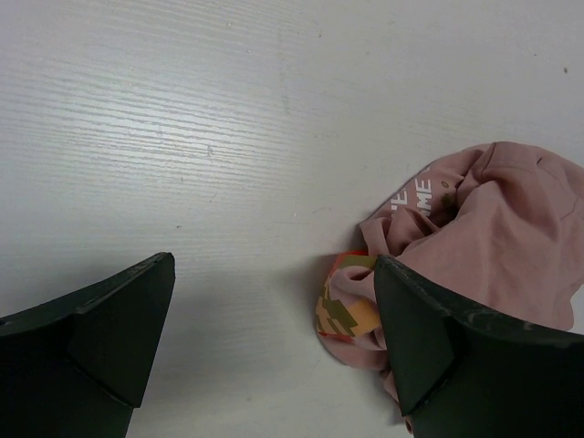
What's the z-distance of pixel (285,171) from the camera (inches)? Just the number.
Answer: 9.9
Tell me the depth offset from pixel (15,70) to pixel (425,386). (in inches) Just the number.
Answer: -3.6
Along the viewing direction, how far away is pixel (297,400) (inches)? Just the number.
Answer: 10.5
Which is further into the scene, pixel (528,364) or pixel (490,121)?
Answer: pixel (490,121)
